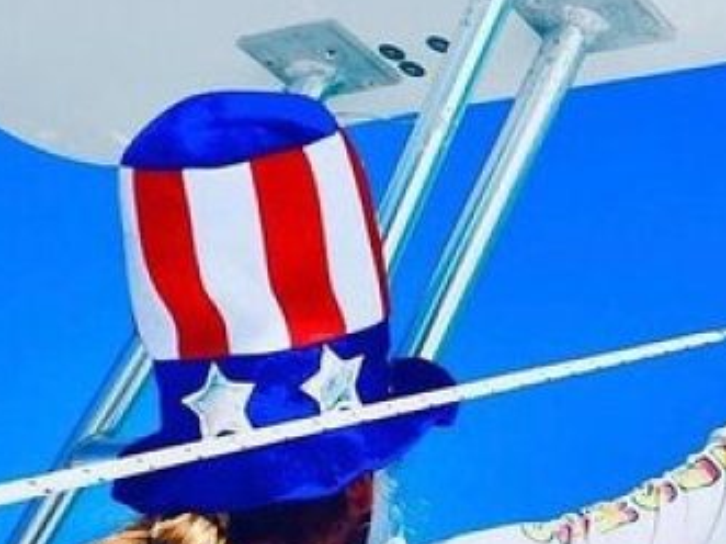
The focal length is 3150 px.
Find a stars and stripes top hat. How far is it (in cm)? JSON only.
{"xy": [259, 299], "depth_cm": 238.5}
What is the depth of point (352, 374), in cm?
242.8
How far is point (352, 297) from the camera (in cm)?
242.1
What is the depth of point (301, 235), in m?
2.393
